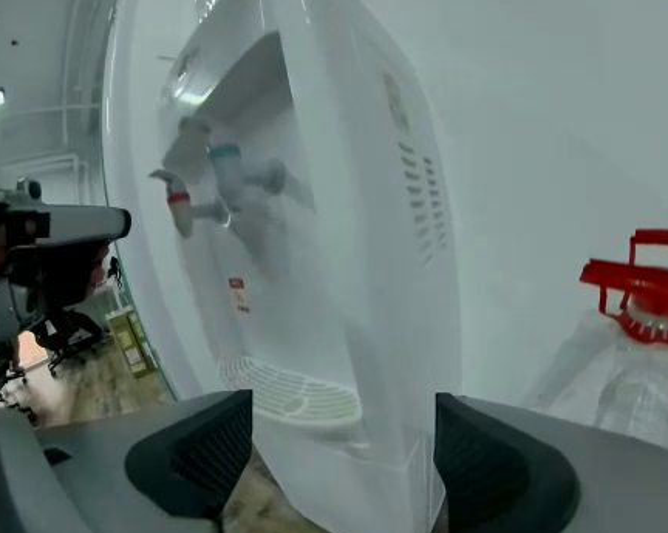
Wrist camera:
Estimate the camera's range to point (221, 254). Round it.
Point (221, 254) sits about 11 inches away.
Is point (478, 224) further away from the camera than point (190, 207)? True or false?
true
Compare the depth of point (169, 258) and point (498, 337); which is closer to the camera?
That would be point (498, 337).
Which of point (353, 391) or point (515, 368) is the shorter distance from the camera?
The closer one is point (353, 391).
